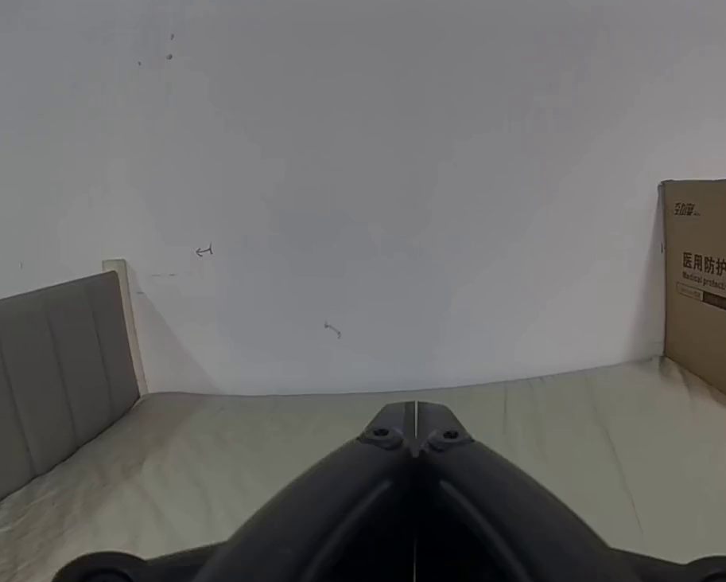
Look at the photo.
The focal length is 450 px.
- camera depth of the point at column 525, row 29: 986 millimetres
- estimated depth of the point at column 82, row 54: 1106 millimetres
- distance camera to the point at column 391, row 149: 1086 millimetres
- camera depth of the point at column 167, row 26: 1070 millimetres
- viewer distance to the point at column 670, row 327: 1072 millimetres
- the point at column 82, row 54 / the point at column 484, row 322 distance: 1434 millimetres
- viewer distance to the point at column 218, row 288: 1199 millimetres
